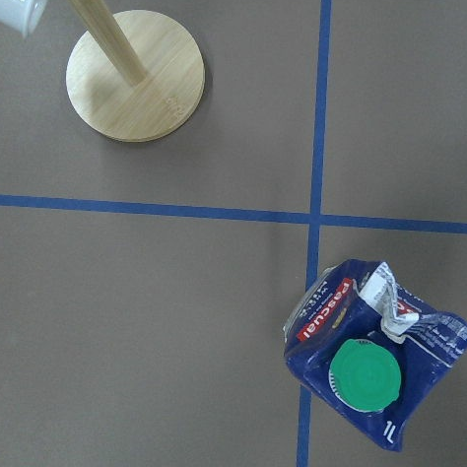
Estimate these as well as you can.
How far away from the viewer does the cup sit?
A) 29.0 cm
B) 14.0 cm
A

What's the distance from my viewpoint to the green cap?
A) 21.0 cm
B) 13.3 cm
A

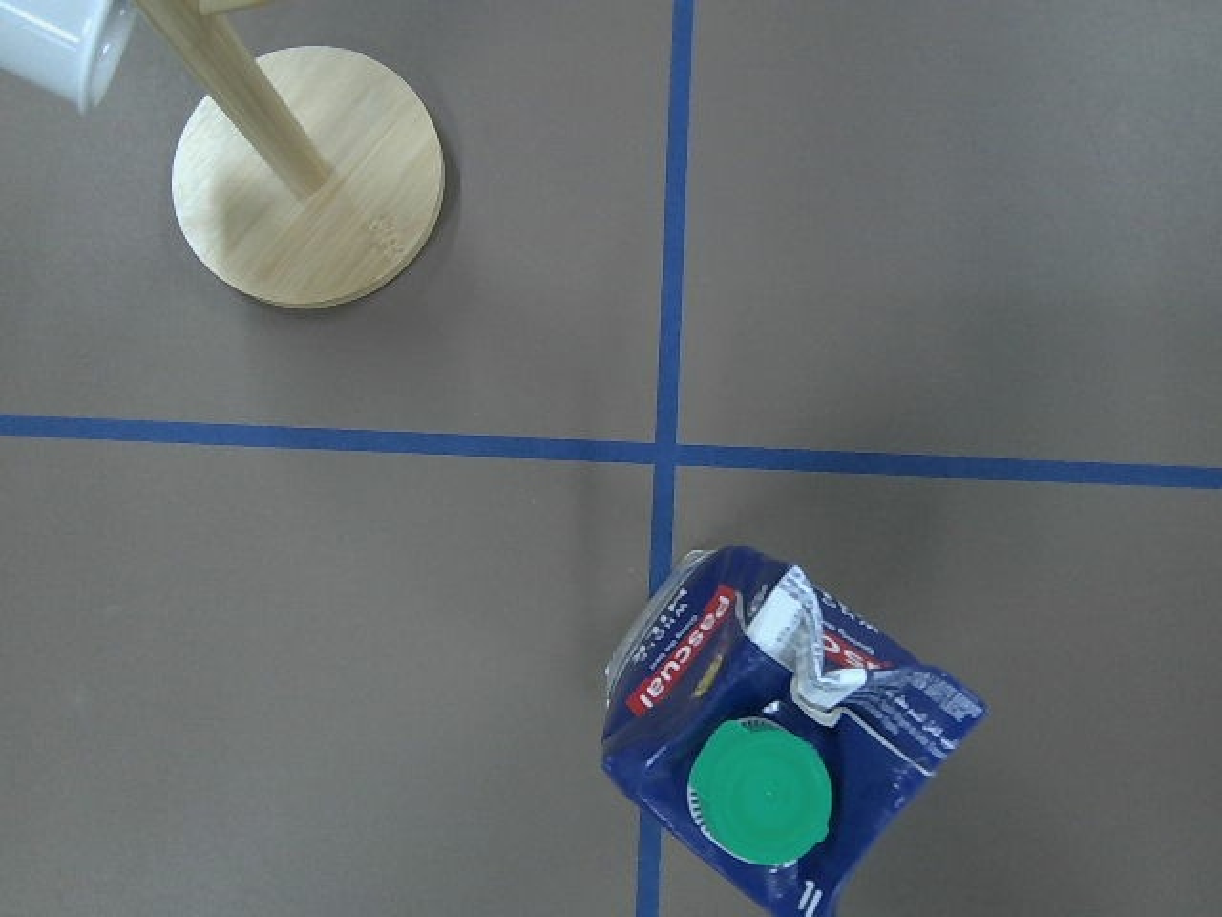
How far away from the viewer does the green cap sit?
A) 10.3 cm
B) 80.9 cm
C) 20.4 cm
D) 40.7 cm
C

What's the distance from my viewpoint to the cup?
A) 28.1 cm
B) 16.1 cm
A

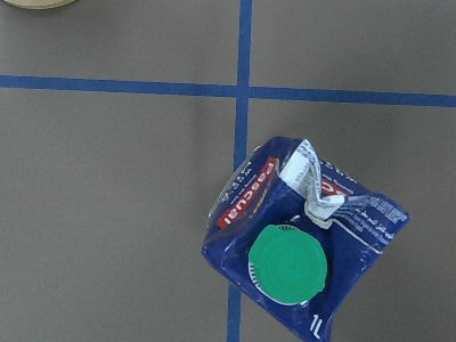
How far away from the viewer does the green cap sit?
A) 42.3 cm
B) 22.2 cm
B

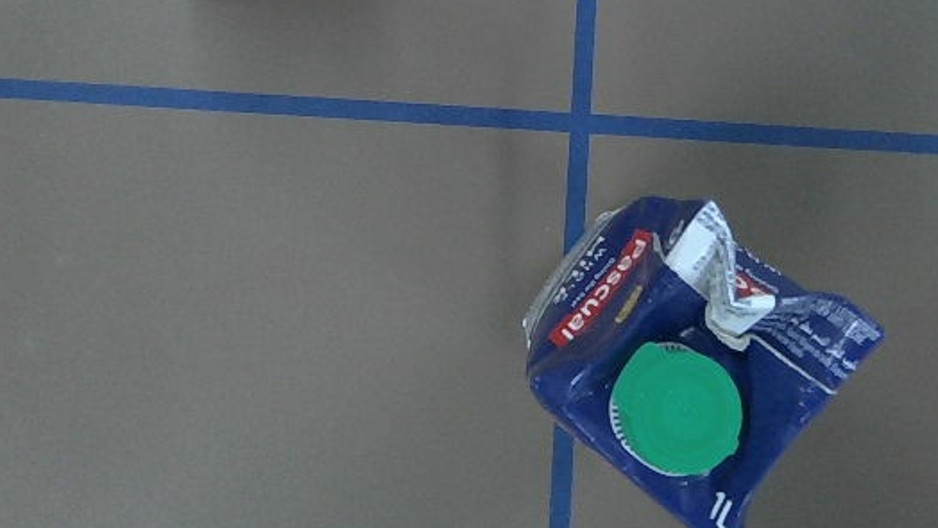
How far away from the viewer does the green cap sit?
A) 20.9 cm
B) 10.9 cm
A

